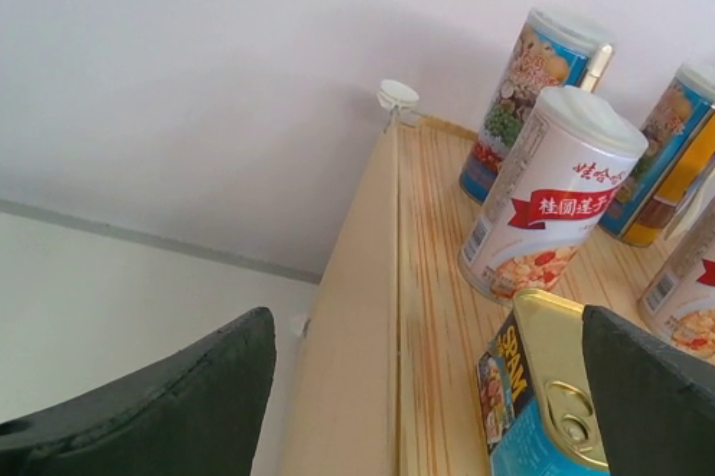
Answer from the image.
In which direction and by how much should the end effector translate sideways to align with the Spam tin near (548, 462)? Give it in centimeters. -> Right 4.4 centimeters
